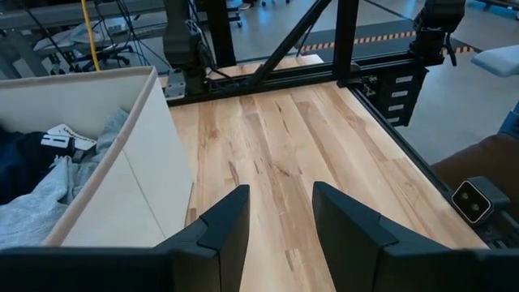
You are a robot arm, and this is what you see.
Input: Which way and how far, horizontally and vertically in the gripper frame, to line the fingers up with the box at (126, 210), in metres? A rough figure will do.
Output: The alignment correction needed for the box at (126, 210) in the gripper frame is 0.13 m to the left and 0.07 m down.
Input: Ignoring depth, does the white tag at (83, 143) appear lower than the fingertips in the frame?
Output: No.
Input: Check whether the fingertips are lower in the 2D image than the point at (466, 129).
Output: Yes.
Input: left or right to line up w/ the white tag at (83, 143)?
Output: Looks like left.
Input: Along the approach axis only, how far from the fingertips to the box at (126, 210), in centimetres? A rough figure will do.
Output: 9 cm ahead.
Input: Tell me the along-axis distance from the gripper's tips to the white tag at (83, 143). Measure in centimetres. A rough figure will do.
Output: About 21 cm.
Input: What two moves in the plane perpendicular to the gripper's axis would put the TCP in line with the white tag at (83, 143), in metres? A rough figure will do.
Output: Move 0.23 m to the left and 0.05 m down.
